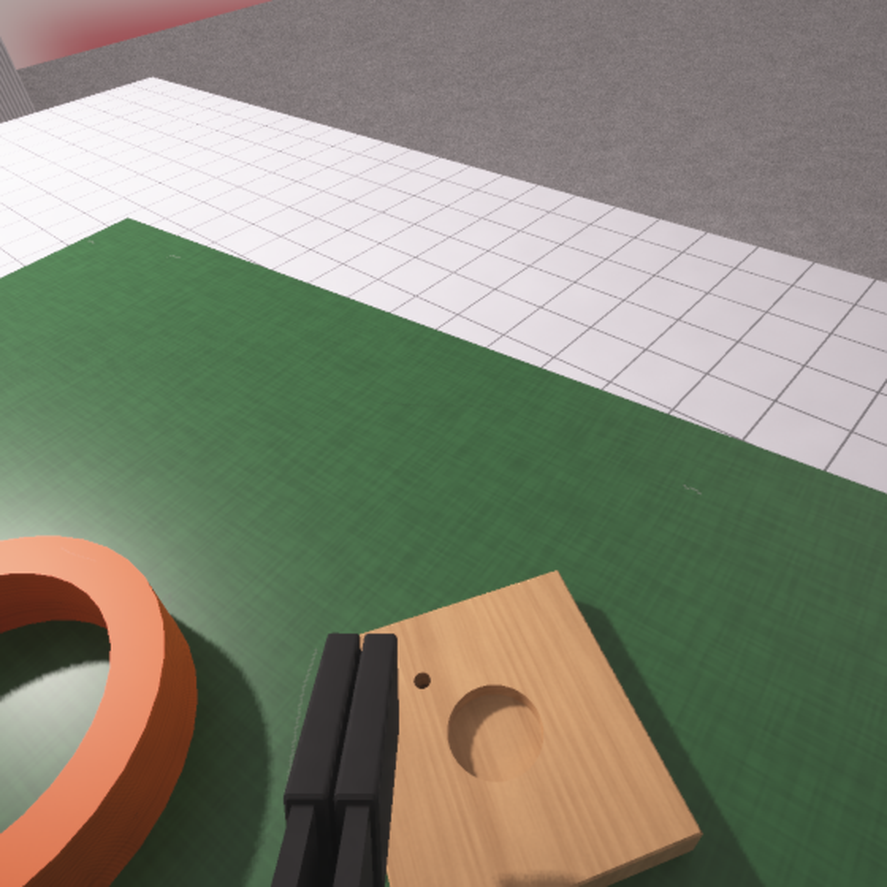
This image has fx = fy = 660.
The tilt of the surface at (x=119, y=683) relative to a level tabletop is 0 deg.
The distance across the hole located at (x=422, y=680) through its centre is 0.4 cm.
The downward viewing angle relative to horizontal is 44 deg.
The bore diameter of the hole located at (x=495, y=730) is 2.2 cm.
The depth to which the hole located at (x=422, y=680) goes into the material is 0.6 cm.
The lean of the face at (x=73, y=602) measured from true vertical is 0 deg.
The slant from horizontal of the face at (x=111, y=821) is 90 deg.
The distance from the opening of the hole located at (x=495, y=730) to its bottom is 0.5 cm.
